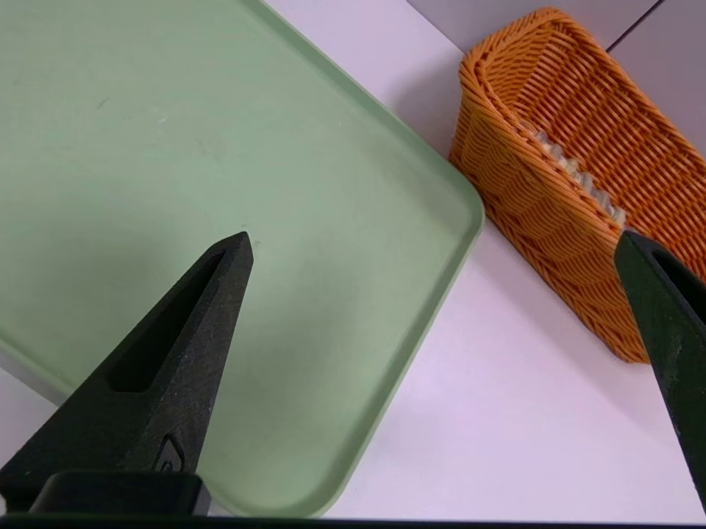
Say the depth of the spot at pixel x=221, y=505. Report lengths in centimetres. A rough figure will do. 21
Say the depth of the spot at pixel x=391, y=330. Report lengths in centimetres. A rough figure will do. 28
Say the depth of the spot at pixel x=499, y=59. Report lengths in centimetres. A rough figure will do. 33
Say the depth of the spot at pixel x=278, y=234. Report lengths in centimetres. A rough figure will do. 28
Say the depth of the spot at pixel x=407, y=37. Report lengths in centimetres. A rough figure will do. 43
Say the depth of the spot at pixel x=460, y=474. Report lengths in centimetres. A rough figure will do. 26
